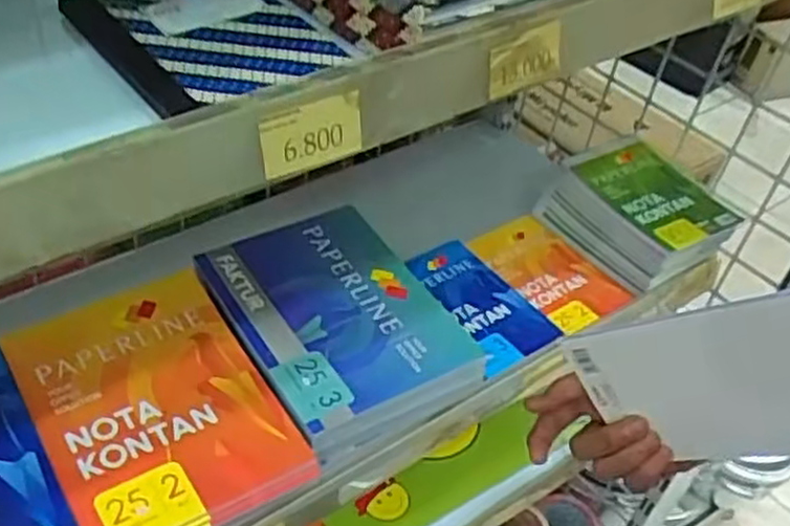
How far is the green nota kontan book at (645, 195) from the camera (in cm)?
80.7
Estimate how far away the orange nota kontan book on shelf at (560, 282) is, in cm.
80.6
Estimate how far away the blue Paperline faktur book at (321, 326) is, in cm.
65.5
